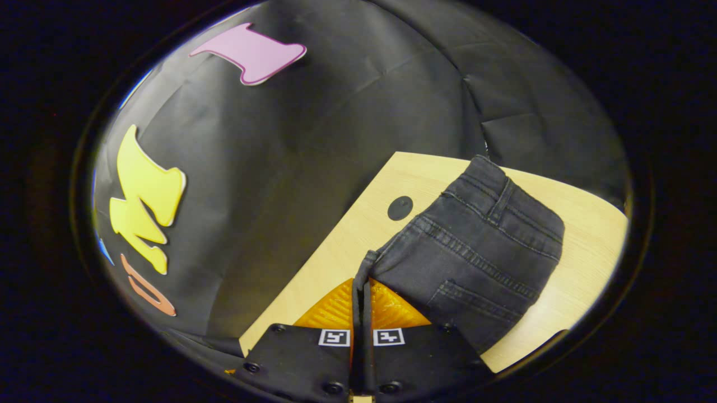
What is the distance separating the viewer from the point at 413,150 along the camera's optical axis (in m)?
0.486

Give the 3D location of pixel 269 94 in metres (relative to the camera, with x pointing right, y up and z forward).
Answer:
(-0.173, 0.243, 0.251)

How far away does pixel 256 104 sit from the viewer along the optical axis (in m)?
0.245

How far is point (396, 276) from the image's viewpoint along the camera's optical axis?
14.0 cm

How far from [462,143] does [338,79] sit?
432 millimetres

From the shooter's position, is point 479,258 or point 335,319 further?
point 479,258

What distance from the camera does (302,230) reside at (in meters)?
0.404

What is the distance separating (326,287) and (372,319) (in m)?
0.297

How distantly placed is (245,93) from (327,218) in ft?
1.225

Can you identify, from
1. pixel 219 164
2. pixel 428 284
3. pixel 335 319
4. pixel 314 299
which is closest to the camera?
pixel 335 319

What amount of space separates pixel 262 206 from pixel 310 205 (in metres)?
0.108

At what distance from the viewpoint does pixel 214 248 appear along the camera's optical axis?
0.954ft

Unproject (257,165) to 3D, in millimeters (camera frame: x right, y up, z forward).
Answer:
(-192, 86, 292)

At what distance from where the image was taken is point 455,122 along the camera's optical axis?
17.67 inches

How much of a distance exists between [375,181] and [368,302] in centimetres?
38.7

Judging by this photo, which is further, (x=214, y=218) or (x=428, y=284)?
(x=214, y=218)

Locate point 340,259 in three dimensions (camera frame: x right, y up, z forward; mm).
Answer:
(-41, -130, 367)

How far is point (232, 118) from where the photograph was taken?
22.9 cm

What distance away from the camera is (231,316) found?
38.0 centimetres

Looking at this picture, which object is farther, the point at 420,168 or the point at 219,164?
the point at 420,168

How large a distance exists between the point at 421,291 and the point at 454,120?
553 mm

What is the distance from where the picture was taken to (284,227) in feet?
1.225

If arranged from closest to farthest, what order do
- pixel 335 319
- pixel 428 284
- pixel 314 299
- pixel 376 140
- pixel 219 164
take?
pixel 335 319, pixel 428 284, pixel 219 164, pixel 314 299, pixel 376 140
